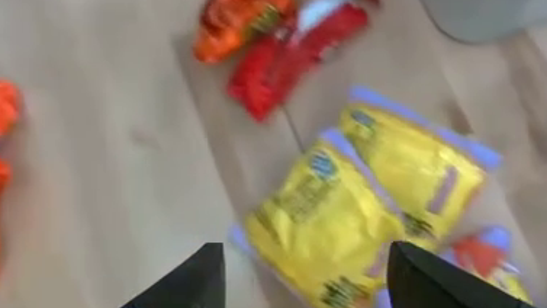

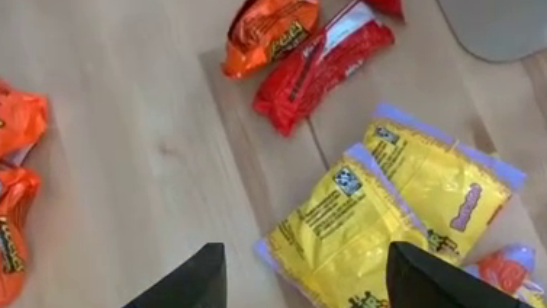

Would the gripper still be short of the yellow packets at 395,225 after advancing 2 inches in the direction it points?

yes

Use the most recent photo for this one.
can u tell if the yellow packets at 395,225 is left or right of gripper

right

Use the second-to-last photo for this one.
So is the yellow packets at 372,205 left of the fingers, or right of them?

right

